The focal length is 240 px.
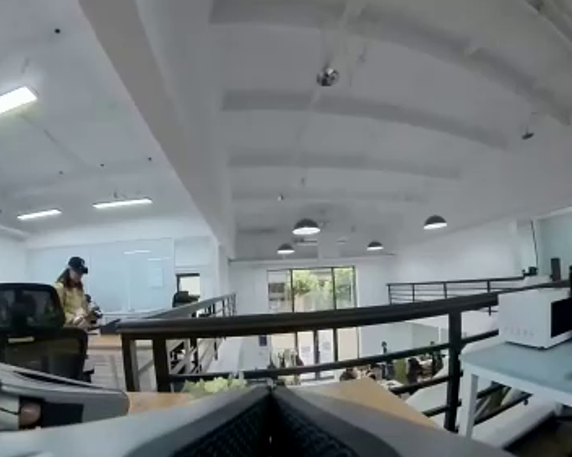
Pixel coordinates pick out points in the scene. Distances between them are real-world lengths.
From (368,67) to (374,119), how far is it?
92.0cm

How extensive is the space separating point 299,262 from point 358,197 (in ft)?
8.294

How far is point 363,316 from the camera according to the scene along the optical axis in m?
0.990

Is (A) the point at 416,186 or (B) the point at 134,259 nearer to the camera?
(B) the point at 134,259

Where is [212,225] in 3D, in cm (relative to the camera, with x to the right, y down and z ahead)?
(-120.8, -7.1, 395.4)

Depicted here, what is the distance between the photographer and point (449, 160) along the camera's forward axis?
468.9 cm

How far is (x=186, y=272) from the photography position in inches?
210.29

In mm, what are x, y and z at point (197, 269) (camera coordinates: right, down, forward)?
(-2043, 900, 5399)

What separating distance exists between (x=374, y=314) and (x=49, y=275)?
6.953 m

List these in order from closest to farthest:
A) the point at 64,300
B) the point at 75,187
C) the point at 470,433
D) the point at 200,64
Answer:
1. the point at 470,433
2. the point at 64,300
3. the point at 200,64
4. the point at 75,187

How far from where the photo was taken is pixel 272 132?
3968 mm

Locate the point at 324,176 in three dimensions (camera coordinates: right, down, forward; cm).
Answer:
(80.3, -110.7, 522.0)

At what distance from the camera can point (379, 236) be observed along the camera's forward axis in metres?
7.190

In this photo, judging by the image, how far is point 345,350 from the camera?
305.77 inches

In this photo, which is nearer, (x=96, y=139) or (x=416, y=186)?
(x=96, y=139)

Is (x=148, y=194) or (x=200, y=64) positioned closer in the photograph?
(x=200, y=64)

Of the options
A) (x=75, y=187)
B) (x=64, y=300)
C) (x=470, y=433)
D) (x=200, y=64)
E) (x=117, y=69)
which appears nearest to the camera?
(x=470, y=433)

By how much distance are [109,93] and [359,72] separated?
10.386 ft

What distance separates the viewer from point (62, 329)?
71.1 cm

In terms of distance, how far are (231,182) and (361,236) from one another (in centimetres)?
409.9

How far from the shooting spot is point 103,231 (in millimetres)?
5026

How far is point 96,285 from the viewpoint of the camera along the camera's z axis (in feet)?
15.150

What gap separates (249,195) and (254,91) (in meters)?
2.854
